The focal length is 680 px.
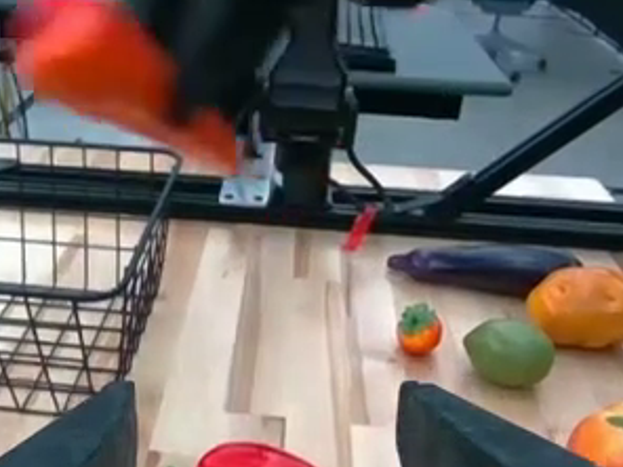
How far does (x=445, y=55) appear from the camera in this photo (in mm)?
1120

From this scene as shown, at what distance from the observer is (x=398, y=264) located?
2.125ft

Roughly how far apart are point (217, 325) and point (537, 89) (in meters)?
4.00

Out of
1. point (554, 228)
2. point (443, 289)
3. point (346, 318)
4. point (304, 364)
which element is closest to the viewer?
point (304, 364)

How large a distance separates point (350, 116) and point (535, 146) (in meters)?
0.17

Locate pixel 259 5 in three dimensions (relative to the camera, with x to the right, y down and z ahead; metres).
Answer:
(-0.022, -0.090, 0.278)

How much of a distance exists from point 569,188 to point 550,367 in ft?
1.25

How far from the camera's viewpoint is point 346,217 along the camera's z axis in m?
0.71

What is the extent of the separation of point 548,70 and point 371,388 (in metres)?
4.46

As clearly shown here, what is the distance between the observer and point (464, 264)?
2.081ft

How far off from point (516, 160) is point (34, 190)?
0.49 metres

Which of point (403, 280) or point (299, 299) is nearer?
point (299, 299)

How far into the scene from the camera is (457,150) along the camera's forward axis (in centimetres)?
328.4

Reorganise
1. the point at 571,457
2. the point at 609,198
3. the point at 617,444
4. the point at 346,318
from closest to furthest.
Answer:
the point at 571,457 < the point at 617,444 < the point at 346,318 < the point at 609,198

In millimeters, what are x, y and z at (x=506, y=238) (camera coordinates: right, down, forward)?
(191, 7, 722)

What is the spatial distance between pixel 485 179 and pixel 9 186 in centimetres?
49.0

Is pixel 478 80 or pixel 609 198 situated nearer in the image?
pixel 609 198

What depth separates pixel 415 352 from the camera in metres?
0.54

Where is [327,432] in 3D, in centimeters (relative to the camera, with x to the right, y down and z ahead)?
(1.0, 13.5, 45.9)

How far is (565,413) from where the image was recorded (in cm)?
50.2

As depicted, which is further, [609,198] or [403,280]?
[609,198]

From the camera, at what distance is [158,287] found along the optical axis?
593 mm

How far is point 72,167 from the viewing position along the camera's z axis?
75.8 cm
